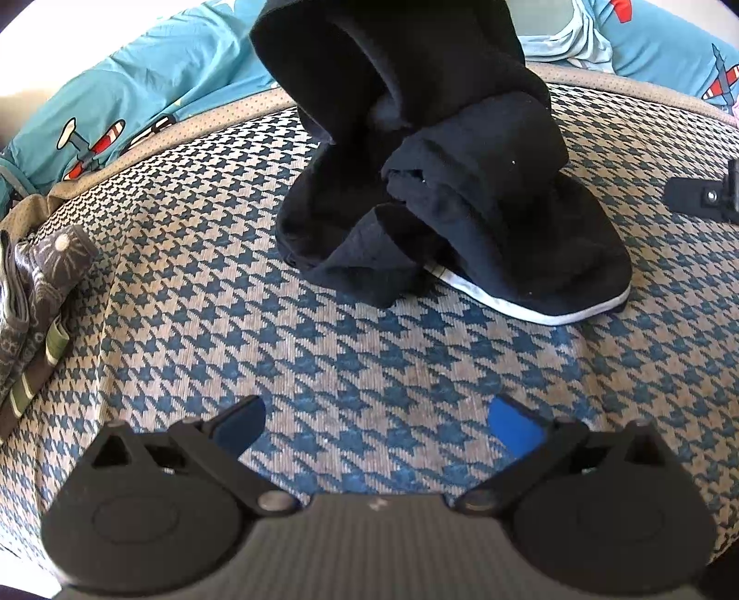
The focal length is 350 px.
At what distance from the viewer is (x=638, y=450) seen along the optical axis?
2.64 inches

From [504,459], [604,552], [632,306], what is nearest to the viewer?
[604,552]

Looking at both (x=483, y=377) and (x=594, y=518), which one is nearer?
(x=594, y=518)

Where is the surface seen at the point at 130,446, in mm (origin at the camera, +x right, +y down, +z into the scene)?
(-63, 33, 67)

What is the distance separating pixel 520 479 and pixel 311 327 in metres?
0.16

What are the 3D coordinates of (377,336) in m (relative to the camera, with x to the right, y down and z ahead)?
(0.000, 0.011, 0.194)

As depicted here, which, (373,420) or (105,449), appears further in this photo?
(373,420)

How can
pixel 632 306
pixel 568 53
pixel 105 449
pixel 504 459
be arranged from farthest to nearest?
pixel 568 53, pixel 632 306, pixel 504 459, pixel 105 449

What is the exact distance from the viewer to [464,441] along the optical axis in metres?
0.16

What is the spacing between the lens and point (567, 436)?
0.08 m

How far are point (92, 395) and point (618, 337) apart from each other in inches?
14.44

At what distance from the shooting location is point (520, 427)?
106mm

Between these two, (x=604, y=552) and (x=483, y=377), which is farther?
(x=483, y=377)

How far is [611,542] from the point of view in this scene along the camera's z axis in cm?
3.9

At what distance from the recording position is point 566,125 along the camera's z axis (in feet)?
0.85

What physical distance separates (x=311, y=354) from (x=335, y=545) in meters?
0.15

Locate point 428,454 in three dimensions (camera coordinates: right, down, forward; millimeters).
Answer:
(25, 67, 159)

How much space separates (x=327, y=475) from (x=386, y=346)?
0.08 metres

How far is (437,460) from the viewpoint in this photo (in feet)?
0.51

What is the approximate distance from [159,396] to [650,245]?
14.19 inches

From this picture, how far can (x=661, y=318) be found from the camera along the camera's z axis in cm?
16.2

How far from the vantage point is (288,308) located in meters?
0.21

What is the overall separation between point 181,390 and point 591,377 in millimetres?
245
